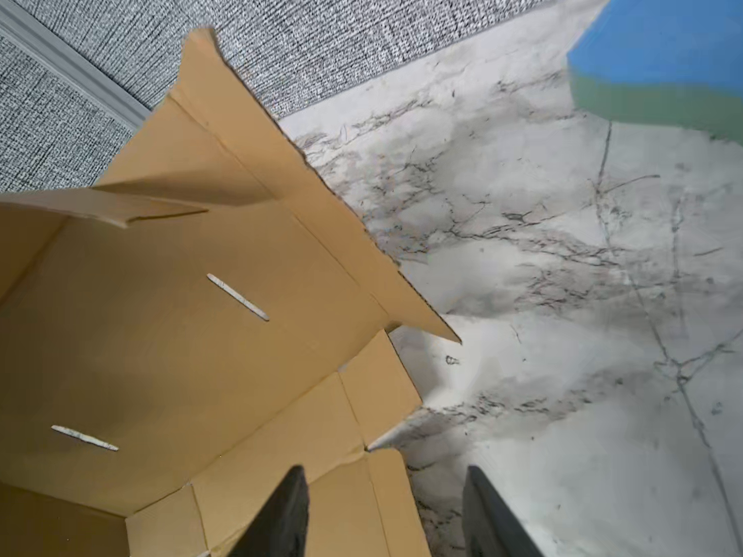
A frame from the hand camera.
Does the distance from the fingertips to the green underside at (x=736, y=119), in a straight line, come to at most 400 mm? True or false?
True
Is the paper box at (x=175, y=307) on the right-hand or left-hand side of the green underside at (x=736, y=119) in this picture?
left
which way does the green underside at (x=736, y=119) move in the image to get to the paper box at (x=175, y=307), up or down?
down
Quick check: if the gripper pushes 130 mm straight ahead, do the fingertips go beyond the paper box at (x=175, y=307)? True or false?
True
